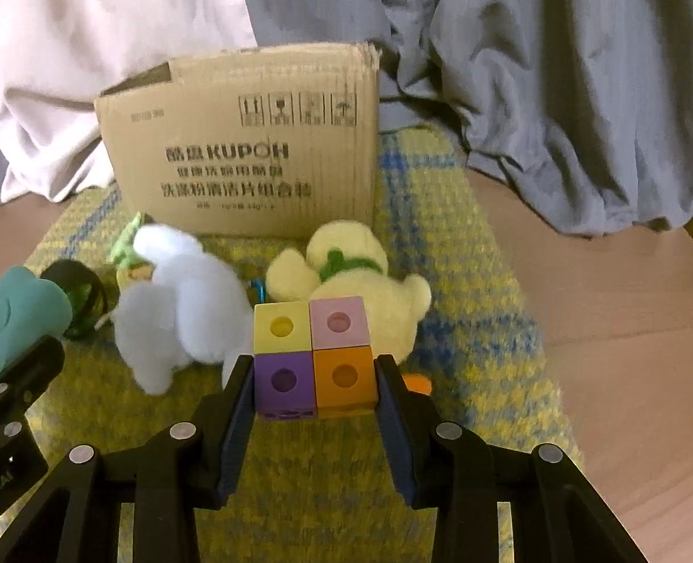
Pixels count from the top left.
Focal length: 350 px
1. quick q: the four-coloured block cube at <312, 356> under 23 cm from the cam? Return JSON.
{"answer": true}
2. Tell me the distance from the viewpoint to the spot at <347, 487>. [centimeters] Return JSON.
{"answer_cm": 16.4}
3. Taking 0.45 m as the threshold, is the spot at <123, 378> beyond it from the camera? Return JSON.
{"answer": false}
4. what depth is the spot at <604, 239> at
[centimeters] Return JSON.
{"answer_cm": 33.2}
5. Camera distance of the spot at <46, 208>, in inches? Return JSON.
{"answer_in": 14.8}
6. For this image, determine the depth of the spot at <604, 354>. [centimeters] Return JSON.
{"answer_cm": 22.5}
